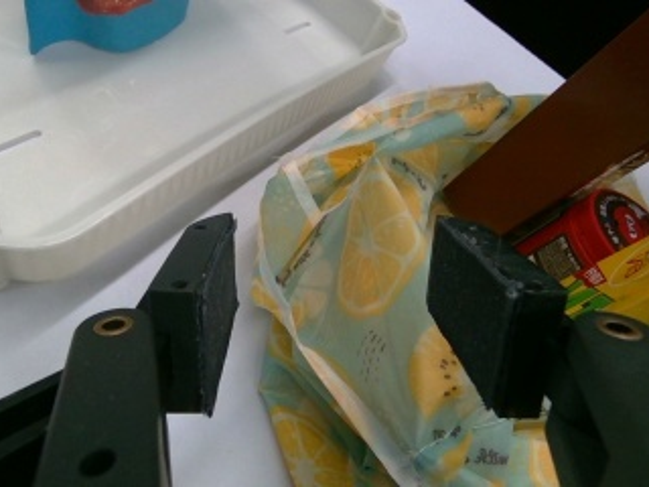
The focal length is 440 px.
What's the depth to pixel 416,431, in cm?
12.8 centimetres

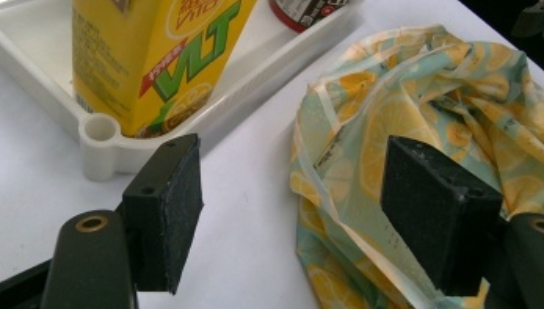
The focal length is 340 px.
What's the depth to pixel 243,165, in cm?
21.0 centimetres

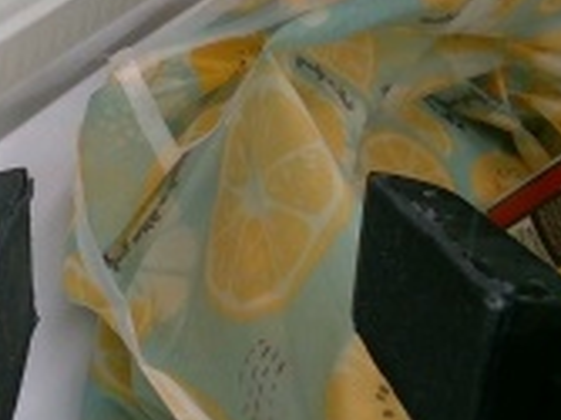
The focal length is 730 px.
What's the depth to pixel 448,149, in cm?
33.0 centimetres

